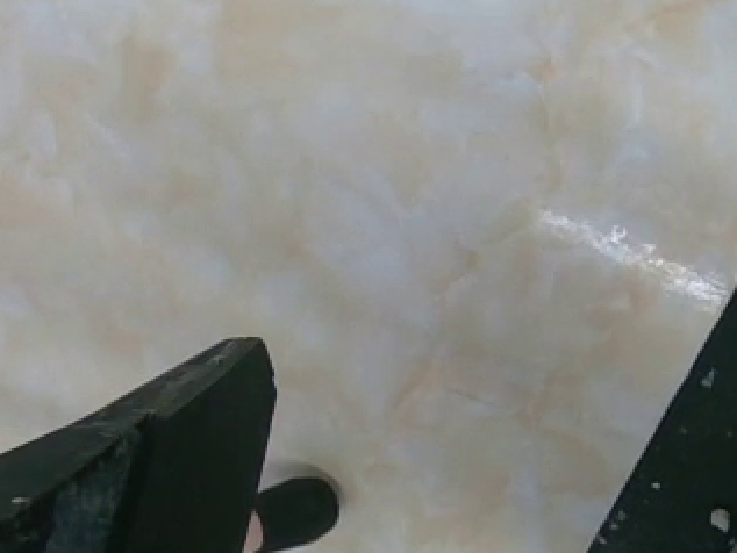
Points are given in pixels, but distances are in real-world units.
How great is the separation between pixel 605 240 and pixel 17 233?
0.178 meters

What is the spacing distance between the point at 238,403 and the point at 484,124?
0.139 metres

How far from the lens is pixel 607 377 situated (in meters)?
0.270

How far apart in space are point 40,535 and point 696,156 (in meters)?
0.192

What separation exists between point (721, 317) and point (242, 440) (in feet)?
0.516

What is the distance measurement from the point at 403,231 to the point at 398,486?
8.1 cm

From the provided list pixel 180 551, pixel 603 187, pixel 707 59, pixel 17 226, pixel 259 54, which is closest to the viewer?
pixel 180 551

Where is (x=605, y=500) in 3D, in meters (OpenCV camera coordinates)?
(0.069, 0.064, 0.284)

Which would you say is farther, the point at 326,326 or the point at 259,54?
the point at 326,326

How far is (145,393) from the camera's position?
12.4 centimetres

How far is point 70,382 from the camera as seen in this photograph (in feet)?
1.101

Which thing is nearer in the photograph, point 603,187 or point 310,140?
point 603,187

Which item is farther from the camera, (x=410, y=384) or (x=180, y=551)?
(x=410, y=384)

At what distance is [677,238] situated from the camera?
0.816ft

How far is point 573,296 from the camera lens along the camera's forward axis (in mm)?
265

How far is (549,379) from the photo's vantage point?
27.6 centimetres

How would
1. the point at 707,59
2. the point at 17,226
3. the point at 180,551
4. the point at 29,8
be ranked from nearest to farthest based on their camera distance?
1. the point at 180,551
2. the point at 707,59
3. the point at 29,8
4. the point at 17,226

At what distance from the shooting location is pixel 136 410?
0.118 m

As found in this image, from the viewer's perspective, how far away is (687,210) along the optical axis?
0.804 feet

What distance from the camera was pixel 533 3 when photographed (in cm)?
24.1

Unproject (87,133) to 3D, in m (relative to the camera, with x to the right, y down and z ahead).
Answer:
(-0.078, -0.041, 0.300)

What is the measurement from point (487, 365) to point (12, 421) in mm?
163

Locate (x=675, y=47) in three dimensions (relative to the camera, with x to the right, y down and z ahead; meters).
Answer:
(0.074, -0.055, 0.232)
